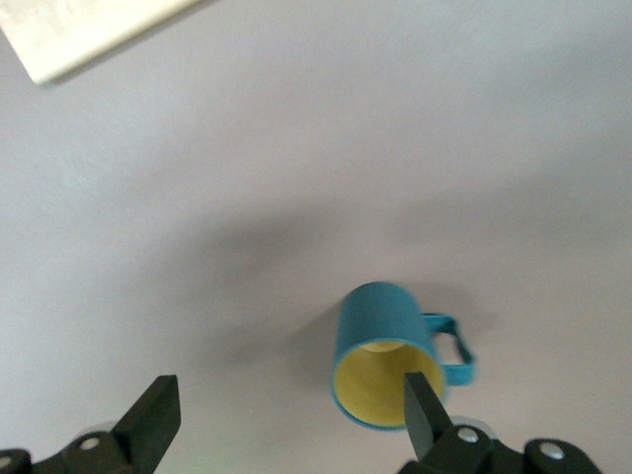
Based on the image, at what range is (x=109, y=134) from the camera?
30.3 cm

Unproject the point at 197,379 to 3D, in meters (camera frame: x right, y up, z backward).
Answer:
(-0.118, -0.139, -0.374)

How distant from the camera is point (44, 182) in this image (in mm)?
318

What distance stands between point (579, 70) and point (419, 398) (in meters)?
0.271

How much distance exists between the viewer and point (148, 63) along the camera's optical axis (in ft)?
0.934

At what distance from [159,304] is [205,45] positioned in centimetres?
22.5

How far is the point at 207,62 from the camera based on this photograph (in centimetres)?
28.5

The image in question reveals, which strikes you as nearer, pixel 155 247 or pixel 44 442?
pixel 155 247

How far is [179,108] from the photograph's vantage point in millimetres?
295

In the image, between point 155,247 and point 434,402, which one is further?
point 155,247

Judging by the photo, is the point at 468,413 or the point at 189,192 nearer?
the point at 189,192

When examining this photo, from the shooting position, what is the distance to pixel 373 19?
27.1 centimetres

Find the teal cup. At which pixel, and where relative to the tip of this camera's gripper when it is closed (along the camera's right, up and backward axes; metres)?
(387,353), offset (0.070, -0.039, -0.165)

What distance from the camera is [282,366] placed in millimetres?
363

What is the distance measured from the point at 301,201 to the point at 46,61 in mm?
216

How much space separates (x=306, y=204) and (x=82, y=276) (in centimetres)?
21.5

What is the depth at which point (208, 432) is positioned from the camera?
1.285 ft

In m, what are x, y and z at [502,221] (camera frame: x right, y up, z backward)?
(0.148, 0.014, -0.307)
